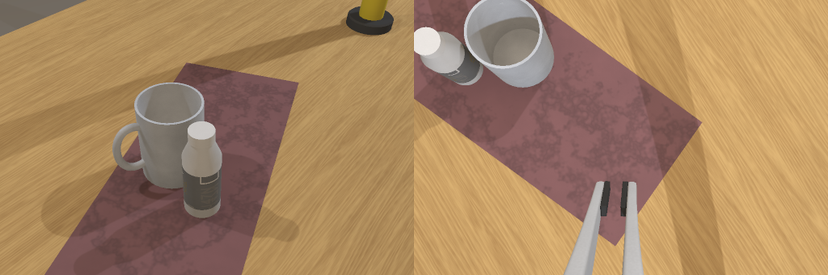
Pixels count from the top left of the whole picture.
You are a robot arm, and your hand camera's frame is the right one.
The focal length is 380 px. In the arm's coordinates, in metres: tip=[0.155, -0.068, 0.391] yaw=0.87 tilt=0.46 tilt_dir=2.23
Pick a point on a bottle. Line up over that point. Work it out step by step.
Bottle: at (446, 55)
Spot straight below the gripper: (604, 168)
Error right in the picture ≈ -0.175 m
Error up in the picture ≈ 0.122 m
Picture right, in the arm's axes = (cos(yaw), sin(yaw)) = (cos(0.87), sin(0.87)) = (0.645, 0.764)
Picture up, in the arm's axes = (-sin(yaw), cos(yaw)) = (-0.764, 0.645)
Move = error right × picture right + error up × picture up = -0.175 × (0.645, 0.764) + 0.122 × (-0.764, 0.645) = (-0.206, -0.055) m
Target = tip + move = (0.155, -0.068) + (-0.206, -0.055) = (-0.051, -0.123) m
Distance to move = √((-0.206)² + (-0.055)²) = 0.213 m
Lined up before the move (within 0.02 m)? 0.213 ≥ 0.02, so no
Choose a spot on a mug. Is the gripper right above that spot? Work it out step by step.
Mug: at (509, 38)
Spot straight below the gripper: (604, 168)
Error right in the picture ≈ -0.132 m
Error up in the picture ≈ 0.174 m
Picture right, in the arm's axes = (cos(yaw), sin(yaw)) = (cos(0.87), sin(0.87)) = (0.645, 0.764)
Picture up, in the arm's axes = (-sin(yaw), cos(yaw)) = (-0.764, 0.645)
Move = error right × picture right + error up × picture up = -0.132 × (0.645, 0.764) + 0.174 × (-0.764, 0.645) = (-0.218, 0.011) m
Target = tip + move = (0.155, -0.068) + (-0.218, 0.011) = (-0.063, -0.057) m
Distance to move = √((-0.218)² + 0.011²) = 0.218 m
Lined up (within 0.02 m)? 0.218 ≥ 0.02, so no
